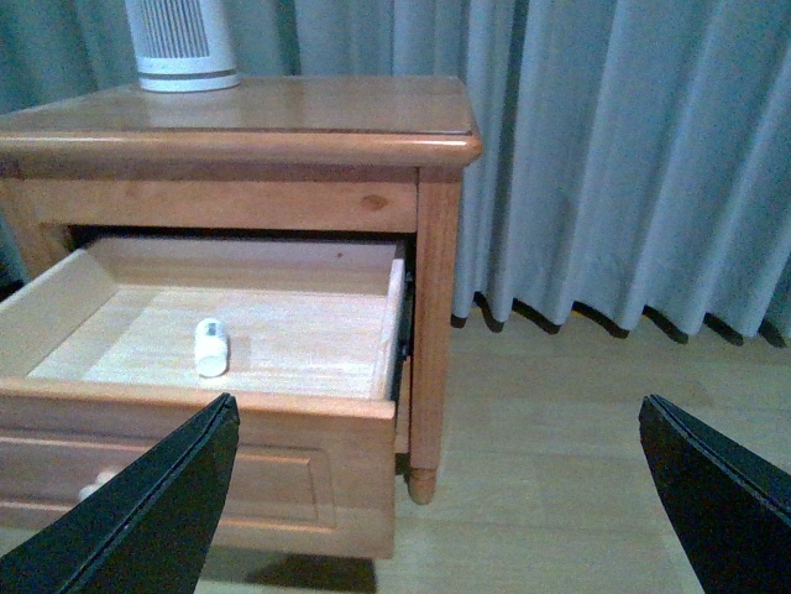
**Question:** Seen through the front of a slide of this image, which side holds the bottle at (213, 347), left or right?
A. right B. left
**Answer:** B

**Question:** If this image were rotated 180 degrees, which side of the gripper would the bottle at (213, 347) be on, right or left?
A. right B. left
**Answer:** A

